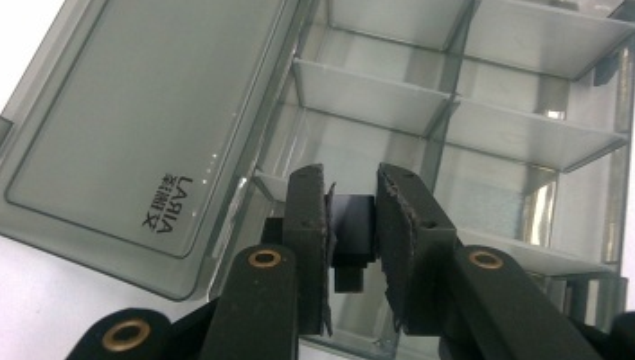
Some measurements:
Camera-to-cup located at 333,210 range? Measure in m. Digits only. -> No cup in this image
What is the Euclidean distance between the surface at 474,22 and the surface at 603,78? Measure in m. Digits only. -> 0.069
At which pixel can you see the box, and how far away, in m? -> 513,128, 0.155 meters
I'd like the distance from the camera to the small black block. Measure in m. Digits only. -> 0.088
